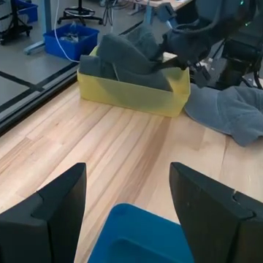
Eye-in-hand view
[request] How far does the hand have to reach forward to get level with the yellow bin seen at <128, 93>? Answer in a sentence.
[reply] For the fingertips to be even with the yellow bin seen at <128, 93>, the arm must advance 17.2 in.
